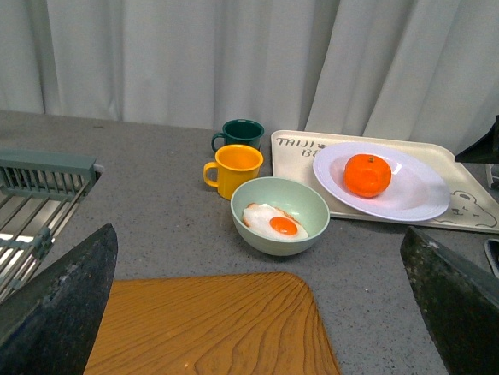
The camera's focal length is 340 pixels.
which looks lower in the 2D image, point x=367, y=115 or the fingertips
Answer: the fingertips
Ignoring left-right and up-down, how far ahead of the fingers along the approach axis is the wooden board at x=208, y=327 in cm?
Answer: 15.2 cm
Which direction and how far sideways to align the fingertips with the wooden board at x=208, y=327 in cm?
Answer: 2.8 cm to the left
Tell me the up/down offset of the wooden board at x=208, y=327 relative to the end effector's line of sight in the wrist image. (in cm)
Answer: 25.3 cm down
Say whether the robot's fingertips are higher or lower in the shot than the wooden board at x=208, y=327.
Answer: higher
